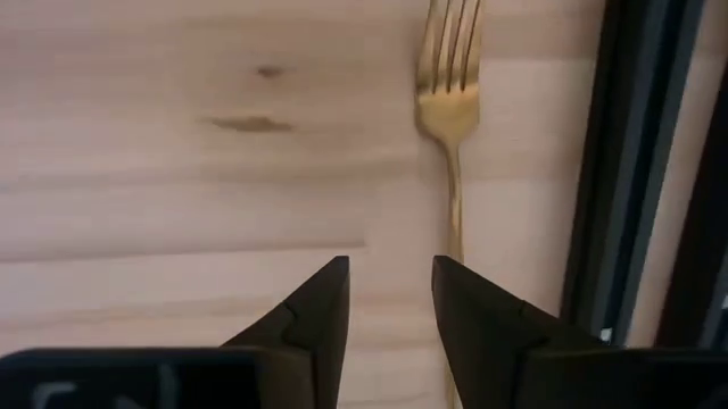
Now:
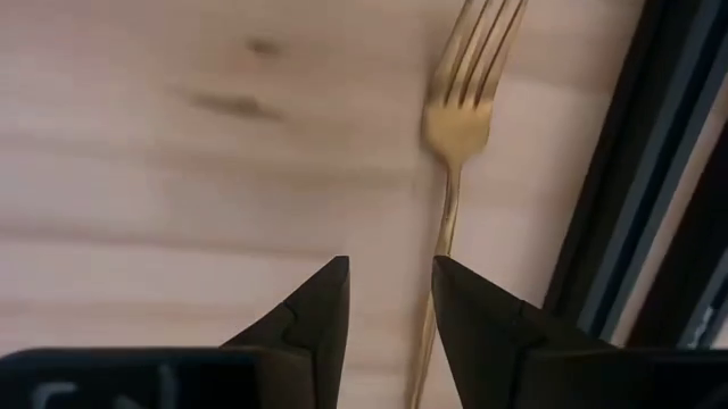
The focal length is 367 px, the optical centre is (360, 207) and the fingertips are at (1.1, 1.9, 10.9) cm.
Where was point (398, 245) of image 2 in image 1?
[413, 229]
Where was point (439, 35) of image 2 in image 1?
[416, 34]
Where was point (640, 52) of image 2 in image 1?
[615, 14]
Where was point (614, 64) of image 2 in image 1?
[594, 28]
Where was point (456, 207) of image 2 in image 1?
[461, 186]
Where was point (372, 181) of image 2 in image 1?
[380, 171]
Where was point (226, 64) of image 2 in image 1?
[241, 90]
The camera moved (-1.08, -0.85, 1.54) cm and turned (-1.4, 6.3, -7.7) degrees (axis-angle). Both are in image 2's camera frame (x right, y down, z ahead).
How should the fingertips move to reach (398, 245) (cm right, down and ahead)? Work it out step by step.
Same point in image 1: (413, 229)
Lens distortion: small
Without the rotation = (413, 229) rotated by (1.4, -6.3, 7.7) degrees = (370, 224)
Parallax in x = 370 − 398 = -28 px
Pixels from centre = 370 − 360 = 10 px
Depth = (focal length × move right − pixels from centre × move ahead) / parallax = (367 × (-1.08) − 10 × 1.54) / (-28) = (-396.36 − 15.4) / (-28) = -411.76 / (-28) = 14.7 cm
Right of the camera = (x − centre x) × depth / focal length = (398 − 360) × 14.7 / 367 = 1.5 cm
Down from the camera = (y − centre y) × depth / focal length = (245 − 207) × 14.7 / 367 = 1.5 cm
From the fingertips = (right, down, depth) − fingertips = (1.5, 1.5, 14.7) − (1.1, 1.9, 10.9) = (0.4, -0.4, 3.8) cm
If I closed now, would that point be between the fingertips? no
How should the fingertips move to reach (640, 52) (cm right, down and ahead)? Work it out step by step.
Same point in image 1: (615, 14)
Lens distortion: small
Without the rotation = (615, 14) rotated by (1.4, -6.3, 7.7) degrees = (584, 48)
Parallax in x = 584 − 640 = -56 px
Pixels from centre = 584 − 360 = 224 px
Depth = (focal length × move right − pixels from centre × move ahead) / parallax = (367 × (-1.08) − 224 × 1.54) / (-56) = (-396.36 − 344.96) / (-56) = -741.32 / (-56) = 13.2 cm
Right of the camera = (x − centre x) × depth / focal length = (640 − 360) × 13.2 / 367 = 10.1 cm
Down from the camera = (y − centre y) × depth / focal length = (52 − 207) × 13.2 / 367 = -5.6 cm
From the fingertips = (right, down, depth) − fingertips = (10.1, -5.6, 13.2) − (1.1, 1.9, 10.9) = (9.0, -7.5, 2.3) cm
If I closed now, would that point be between the fingertips? no
